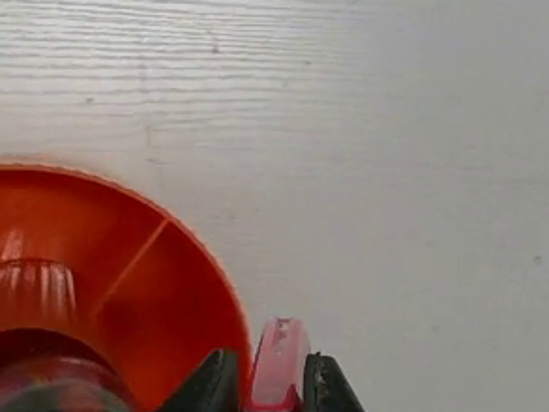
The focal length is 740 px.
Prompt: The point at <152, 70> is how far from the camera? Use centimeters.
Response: 32.6 cm

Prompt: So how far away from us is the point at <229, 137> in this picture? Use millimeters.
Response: 339 mm

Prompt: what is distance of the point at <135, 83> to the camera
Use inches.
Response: 12.8 in

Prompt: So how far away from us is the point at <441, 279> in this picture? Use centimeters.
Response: 38.0 cm

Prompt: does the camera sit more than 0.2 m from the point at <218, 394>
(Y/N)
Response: N

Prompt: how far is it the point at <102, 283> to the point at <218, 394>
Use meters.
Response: 0.133 m

